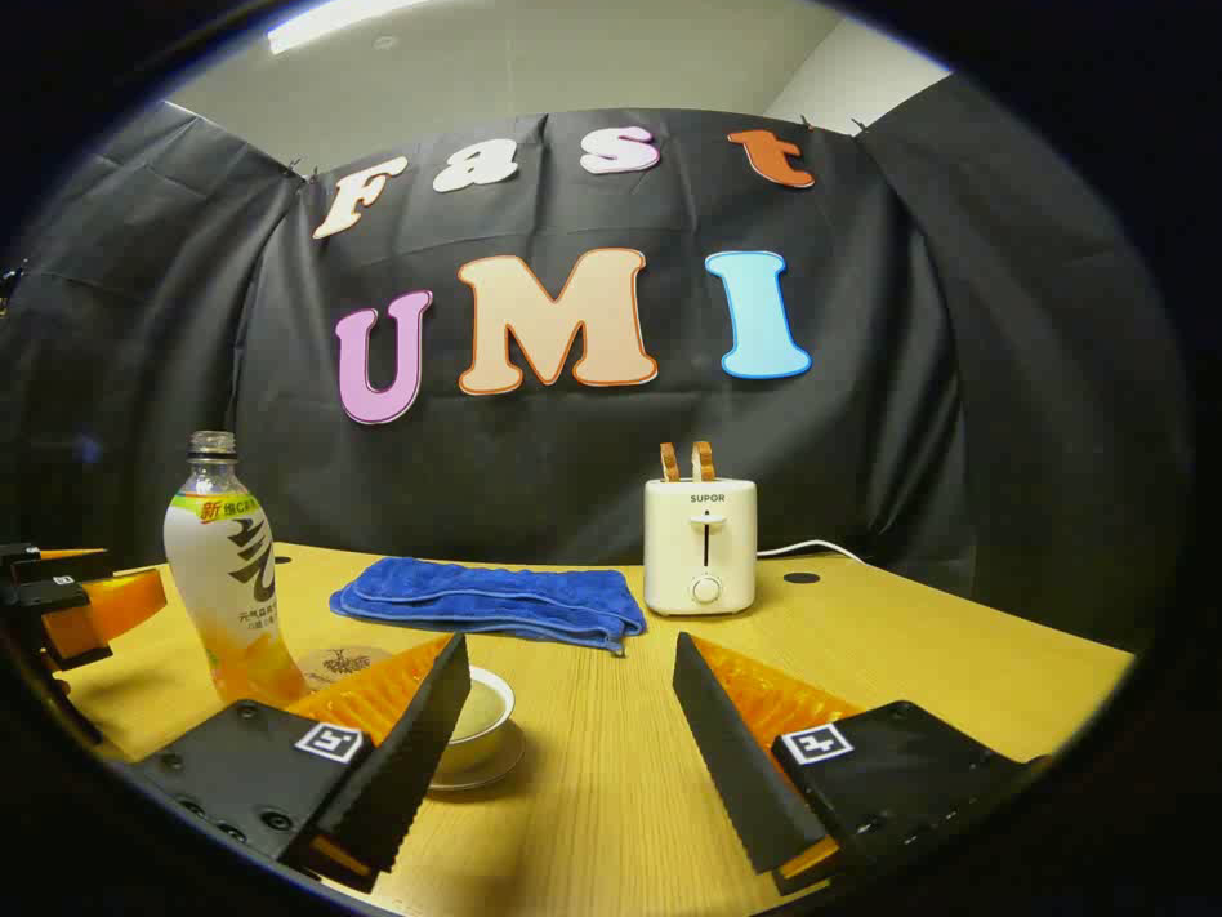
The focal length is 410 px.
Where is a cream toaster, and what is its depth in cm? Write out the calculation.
Pixel: (701, 543)
Edges: (643, 528), (757, 528)
Size in pixels = 757 − 643 = 114 px
True size ≈ 12.6 cm
Distance = focal length × true size / size in pixels = 410 × 12.6 / 114 = 45.3 cm
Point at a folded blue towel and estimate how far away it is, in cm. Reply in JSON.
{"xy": [494, 595], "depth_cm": 41.8}
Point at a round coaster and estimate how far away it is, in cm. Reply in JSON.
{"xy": [342, 664], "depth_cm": 26.9}
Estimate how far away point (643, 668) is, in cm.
31.1
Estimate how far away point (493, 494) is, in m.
0.84
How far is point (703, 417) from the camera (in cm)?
74.6
